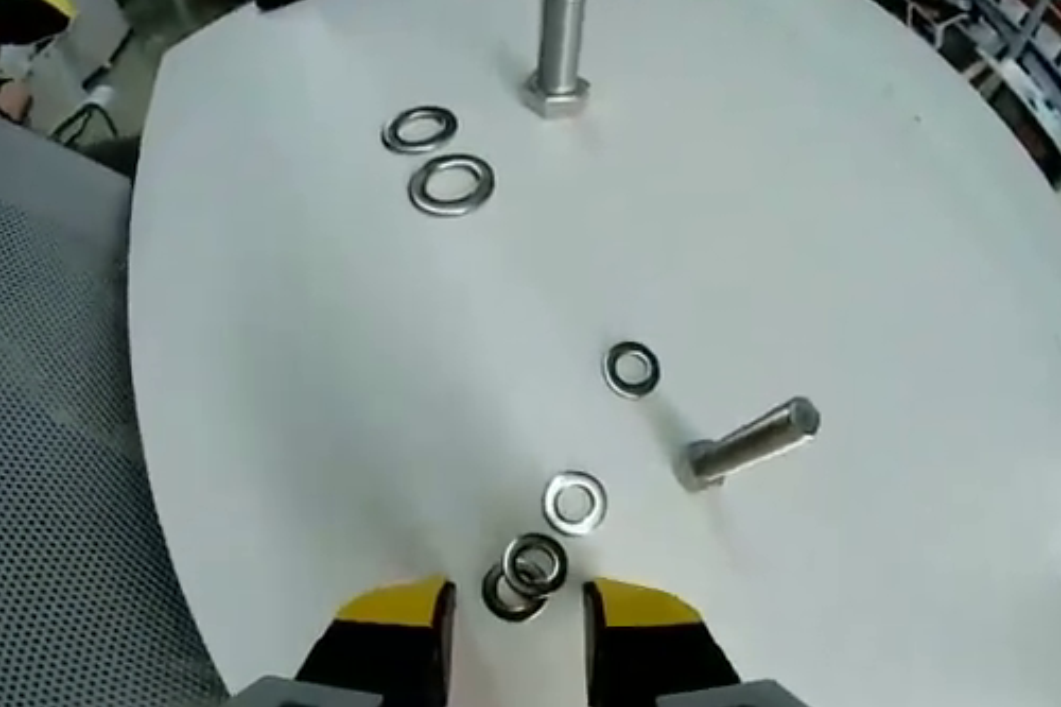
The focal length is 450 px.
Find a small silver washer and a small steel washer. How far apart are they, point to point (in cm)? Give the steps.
Small silver washer: pixel (567, 525), depth ≈ 13.2 cm
Small steel washer: pixel (436, 207), depth ≈ 17.1 cm
Offset across the image ≈ 12.4 cm
Depth offset = 17.1 - 13.2 = 3.9 cm
Straight-line distance = √(offset across the image² + depth offset²) = √(12.4² + 3.9²) = 13.0 cm
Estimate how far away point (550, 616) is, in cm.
12.3
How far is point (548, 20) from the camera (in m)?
0.146
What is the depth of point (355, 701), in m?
0.060
